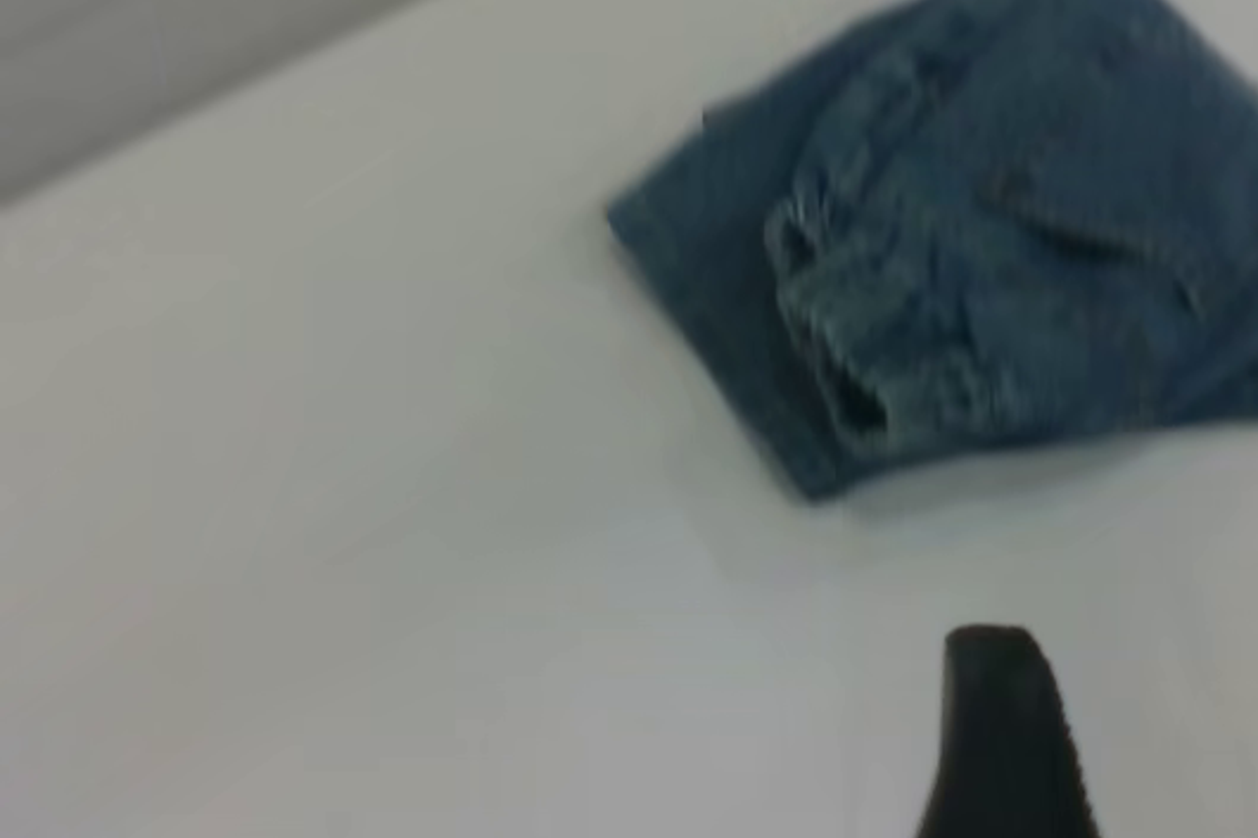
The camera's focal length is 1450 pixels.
The distance between the lens and the pants is 59.1 cm.
The width across the pants works out to 25.7 cm.
